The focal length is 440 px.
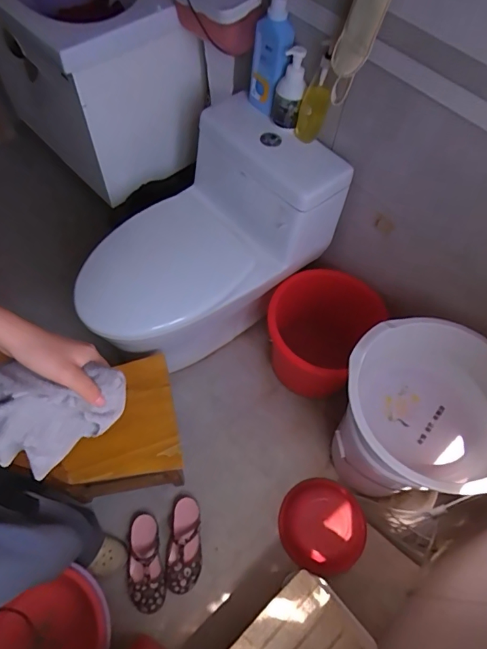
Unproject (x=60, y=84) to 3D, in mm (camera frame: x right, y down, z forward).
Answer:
(-491, -646, 1183)

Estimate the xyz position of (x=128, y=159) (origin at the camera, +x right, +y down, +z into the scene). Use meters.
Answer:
(-0.383, -0.549, 1.468)

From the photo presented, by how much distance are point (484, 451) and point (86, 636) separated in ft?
3.598

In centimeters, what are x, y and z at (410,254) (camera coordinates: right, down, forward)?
(44.8, -18.9, 118.0)

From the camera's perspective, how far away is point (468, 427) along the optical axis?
1.068 meters

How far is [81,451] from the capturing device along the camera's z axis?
106.8cm

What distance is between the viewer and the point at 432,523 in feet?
4.046

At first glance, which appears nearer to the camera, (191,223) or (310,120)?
(310,120)

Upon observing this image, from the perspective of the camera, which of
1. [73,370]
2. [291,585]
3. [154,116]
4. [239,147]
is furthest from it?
[154,116]

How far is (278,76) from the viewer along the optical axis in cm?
111.5

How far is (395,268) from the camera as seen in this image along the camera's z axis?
123.2 centimetres

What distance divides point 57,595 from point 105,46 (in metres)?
1.477

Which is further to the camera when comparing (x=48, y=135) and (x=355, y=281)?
(x=48, y=135)

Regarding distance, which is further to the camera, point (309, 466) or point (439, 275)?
point (309, 466)

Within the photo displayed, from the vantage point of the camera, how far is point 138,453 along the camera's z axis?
3.556 feet

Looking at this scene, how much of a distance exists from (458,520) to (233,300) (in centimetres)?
95.7

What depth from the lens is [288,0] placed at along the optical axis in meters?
1.029

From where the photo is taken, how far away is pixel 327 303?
1386 millimetres

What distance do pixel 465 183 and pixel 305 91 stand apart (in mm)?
444

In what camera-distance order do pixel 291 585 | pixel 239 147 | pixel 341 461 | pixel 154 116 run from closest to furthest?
pixel 291 585 < pixel 239 147 < pixel 341 461 < pixel 154 116

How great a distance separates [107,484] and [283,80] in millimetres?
1185

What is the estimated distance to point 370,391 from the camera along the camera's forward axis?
3.703ft

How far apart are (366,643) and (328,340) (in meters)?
0.769
